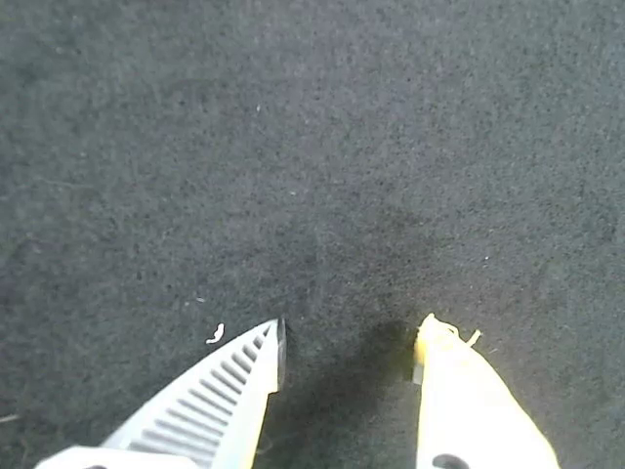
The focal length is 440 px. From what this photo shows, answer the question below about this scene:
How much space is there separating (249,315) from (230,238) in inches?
0.76

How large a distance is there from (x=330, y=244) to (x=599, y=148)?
0.291ft

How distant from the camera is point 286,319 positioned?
108mm

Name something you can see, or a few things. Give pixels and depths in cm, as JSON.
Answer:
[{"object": "black cloth", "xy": [294, 117], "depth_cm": 10.9}]

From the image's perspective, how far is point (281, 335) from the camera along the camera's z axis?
103 millimetres

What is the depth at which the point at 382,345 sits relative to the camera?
0.413 ft

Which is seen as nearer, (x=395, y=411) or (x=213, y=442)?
(x=213, y=442)

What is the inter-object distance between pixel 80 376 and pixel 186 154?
58 millimetres

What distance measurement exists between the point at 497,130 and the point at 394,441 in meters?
0.10

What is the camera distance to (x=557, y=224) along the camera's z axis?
13.5cm

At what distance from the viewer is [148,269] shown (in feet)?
0.32

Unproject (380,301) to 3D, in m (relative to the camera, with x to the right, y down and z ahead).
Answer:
(0.022, 0.020, 0.124)

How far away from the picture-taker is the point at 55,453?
0.335 ft

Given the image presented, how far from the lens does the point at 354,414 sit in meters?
0.13

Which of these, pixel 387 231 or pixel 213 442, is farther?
pixel 387 231

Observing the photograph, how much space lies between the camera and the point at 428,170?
0.396 ft

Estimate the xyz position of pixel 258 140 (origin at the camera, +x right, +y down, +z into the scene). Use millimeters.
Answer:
(-11, -22, 108)

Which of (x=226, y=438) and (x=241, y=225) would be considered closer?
(x=226, y=438)
